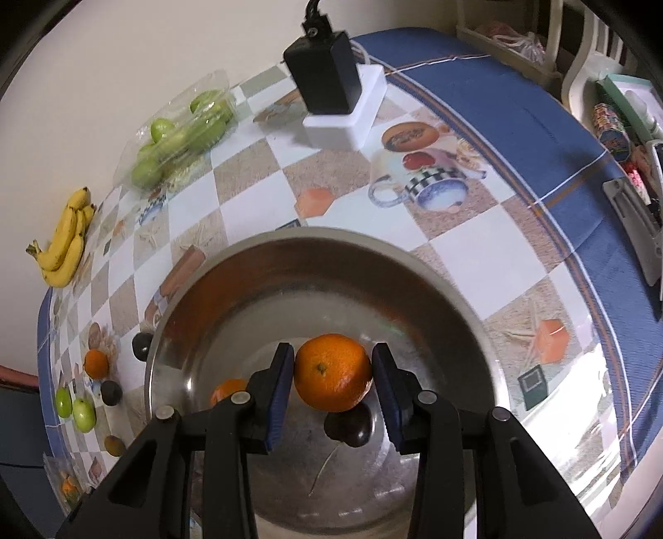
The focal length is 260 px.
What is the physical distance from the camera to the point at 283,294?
0.167 meters

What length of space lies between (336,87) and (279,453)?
0.851 feet

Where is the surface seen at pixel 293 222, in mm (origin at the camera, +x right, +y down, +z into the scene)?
(-27, -47, 187)

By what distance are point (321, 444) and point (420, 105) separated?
29.8 centimetres

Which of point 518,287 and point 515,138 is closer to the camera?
point 518,287

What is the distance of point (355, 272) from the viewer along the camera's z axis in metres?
0.146

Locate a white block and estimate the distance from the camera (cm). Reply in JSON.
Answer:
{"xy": [339, 130], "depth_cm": 17.5}

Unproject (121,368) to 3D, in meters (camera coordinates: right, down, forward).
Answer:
(-0.234, 0.093, 0.201)

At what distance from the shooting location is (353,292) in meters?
0.154

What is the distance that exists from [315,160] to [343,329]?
144 mm

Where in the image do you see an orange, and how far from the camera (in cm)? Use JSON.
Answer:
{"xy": [327, 366], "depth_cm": 11.0}

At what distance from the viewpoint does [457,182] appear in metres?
0.163

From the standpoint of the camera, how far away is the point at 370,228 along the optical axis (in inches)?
6.67

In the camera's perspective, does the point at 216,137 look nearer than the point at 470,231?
No

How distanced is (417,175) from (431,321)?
11.3 cm

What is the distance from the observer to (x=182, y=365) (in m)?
0.164

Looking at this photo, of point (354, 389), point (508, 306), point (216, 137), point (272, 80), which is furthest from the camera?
point (272, 80)

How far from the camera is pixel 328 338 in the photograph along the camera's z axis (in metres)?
0.119

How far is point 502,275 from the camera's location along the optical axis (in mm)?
138
